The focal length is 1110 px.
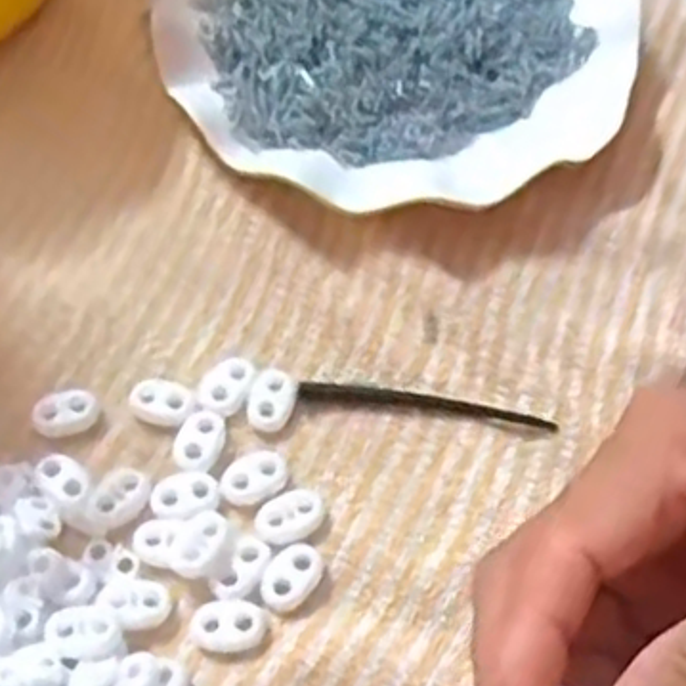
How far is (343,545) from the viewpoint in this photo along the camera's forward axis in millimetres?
349

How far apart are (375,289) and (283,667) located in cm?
14.4

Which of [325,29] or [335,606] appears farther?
[325,29]

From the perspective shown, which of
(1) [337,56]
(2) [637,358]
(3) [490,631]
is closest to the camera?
(3) [490,631]

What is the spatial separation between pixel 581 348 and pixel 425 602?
111 mm

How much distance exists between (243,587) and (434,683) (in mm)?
65

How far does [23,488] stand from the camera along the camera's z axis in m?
0.352

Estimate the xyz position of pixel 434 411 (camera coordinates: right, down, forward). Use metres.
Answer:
(0.031, 0.024, 0.375)

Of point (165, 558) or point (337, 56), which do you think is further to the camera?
point (337, 56)

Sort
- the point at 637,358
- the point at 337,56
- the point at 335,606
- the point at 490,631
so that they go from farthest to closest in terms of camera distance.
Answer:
1. the point at 337,56
2. the point at 637,358
3. the point at 335,606
4. the point at 490,631

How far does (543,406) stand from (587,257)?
67 mm

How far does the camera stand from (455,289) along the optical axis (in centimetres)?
39.7

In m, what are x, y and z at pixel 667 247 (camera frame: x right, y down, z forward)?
(0.119, -0.034, 0.413)

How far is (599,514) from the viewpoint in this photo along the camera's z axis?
24.8cm

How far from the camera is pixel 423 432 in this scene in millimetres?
372

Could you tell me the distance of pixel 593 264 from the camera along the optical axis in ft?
1.335

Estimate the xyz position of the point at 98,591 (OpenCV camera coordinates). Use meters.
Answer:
(-0.075, 0.077, 0.334)

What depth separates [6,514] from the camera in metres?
0.338

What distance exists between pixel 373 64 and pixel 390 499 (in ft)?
0.589

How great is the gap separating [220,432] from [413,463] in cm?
6.5

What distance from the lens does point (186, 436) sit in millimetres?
363

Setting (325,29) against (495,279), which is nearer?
(495,279)

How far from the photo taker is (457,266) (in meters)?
0.403
